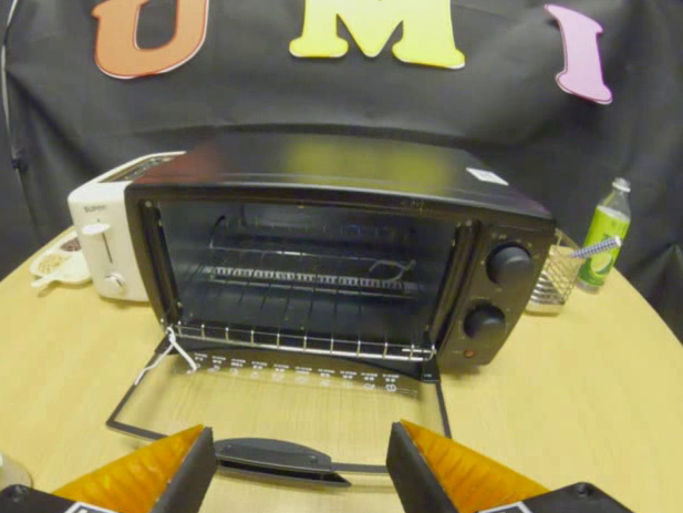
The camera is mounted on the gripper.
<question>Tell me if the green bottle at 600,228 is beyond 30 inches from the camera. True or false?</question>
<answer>false</answer>
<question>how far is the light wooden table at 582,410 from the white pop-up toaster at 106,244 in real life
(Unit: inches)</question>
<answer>23.0 inches</answer>
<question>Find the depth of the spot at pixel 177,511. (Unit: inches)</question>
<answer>2.9 inches</answer>
